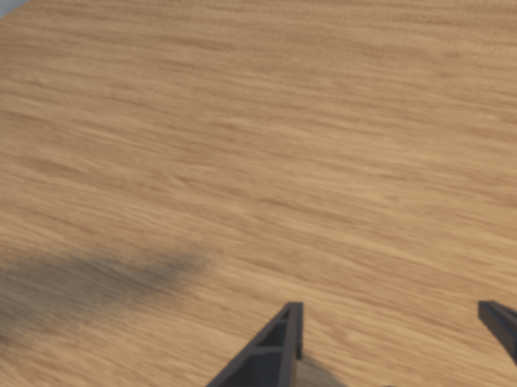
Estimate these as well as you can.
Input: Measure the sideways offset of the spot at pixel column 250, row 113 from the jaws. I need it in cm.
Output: Looks like 9.6 cm to the left.
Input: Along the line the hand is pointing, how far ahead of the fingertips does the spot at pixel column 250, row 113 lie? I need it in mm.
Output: Close to 374 mm.
